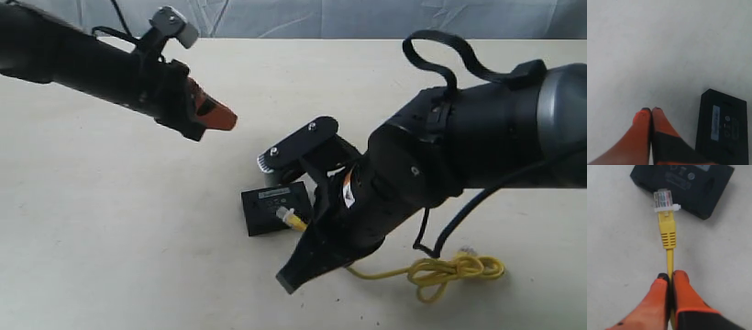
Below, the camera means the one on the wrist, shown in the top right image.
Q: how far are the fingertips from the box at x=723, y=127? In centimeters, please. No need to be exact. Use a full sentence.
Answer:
The gap between the jaw tips and the box at x=723, y=127 is about 11 centimeters.
